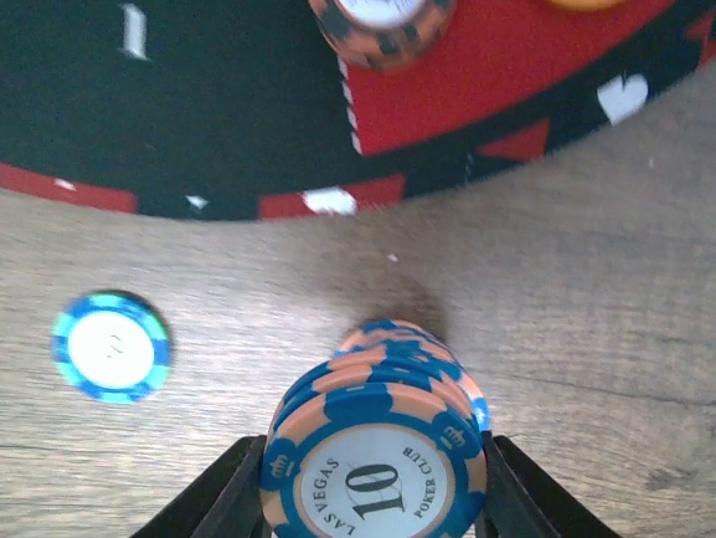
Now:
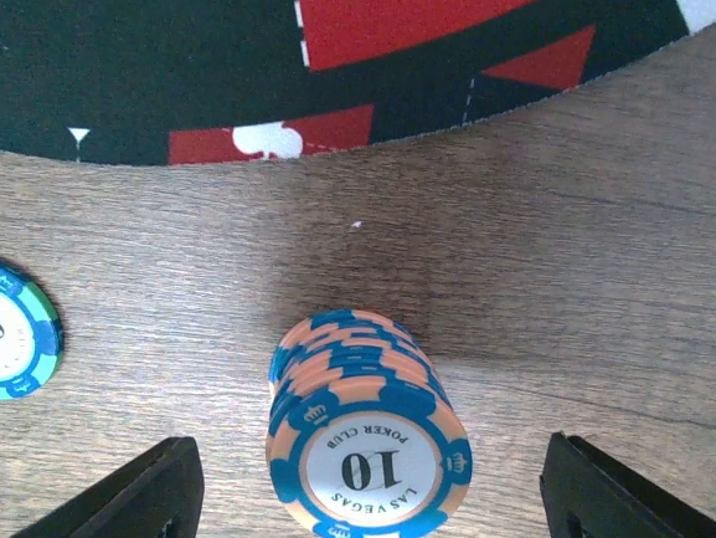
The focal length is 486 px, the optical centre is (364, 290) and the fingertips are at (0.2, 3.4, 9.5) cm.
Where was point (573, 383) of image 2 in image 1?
[557, 370]
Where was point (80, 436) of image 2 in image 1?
[177, 432]
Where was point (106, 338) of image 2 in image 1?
[203, 351]
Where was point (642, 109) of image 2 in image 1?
[586, 172]
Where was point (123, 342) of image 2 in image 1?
[217, 353]
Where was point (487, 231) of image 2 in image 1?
[485, 259]
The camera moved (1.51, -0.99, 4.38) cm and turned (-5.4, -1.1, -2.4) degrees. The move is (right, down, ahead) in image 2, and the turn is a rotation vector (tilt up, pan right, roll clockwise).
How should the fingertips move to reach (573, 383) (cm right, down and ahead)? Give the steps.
Same point in image 1: (557, 370)
Lens distortion: small
With the camera's turn undone = (557, 370) rotated by (5.4, 1.1, 2.4) degrees = (563, 332)
Disparity in y = 332 - 383 = -51 px
Pixels from centre = 332 - 290 = 42 px
Depth = (focal length * move down - pixels from centre * move ahead) / disparity = (486 * (-0.99) - 42 * 4.38) / (-51) = (-481.14 - 183.96) / (-51) = -665.1 / (-51) = 13.0 cm
Right of the camera = (x - centre x) * depth / focal length = (573 - 364) * 13.0 / 486 = 5.6 cm
Down from the camera = (y - centre y) * depth / focal length = (383 - 290) * 13.0 / 486 = 2.5 cm
Offset = (right, down, depth) - fingertips = (5.6, 2.5, 13.0) - (0.2, 3.4, 9.5) = (5.4, -0.9, 3.5) cm
Between the fingers? no
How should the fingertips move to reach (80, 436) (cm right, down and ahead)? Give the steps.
Same point in image 1: (177, 432)
Lens distortion: small
With the camera's turn undone = (177, 432) rotated by (5.4, 1.1, 2.4) degrees = (187, 375)
Disparity in x = 187 - 80 = 107 px
Pixels from centre = 187 - 364 = -177 px
Depth = (focal length * move right - pixels from centre * move ahead) / disparity = (486 * 1.51 - (-177) * 4.38) / 107 = (733.86 - (-775.26)) / 107 = 1509.12 / 107 = 14.1 cm
Right of the camera ≈ -8.4 cm
Down from the camera ≈ 4.3 cm
Offset = (right, down, depth) - fingertips = (-8.4, 4.3, 14.1) - (0.2, 3.4, 9.5) = (-8.6, 0.9, 4.6) cm
Between the fingers? no
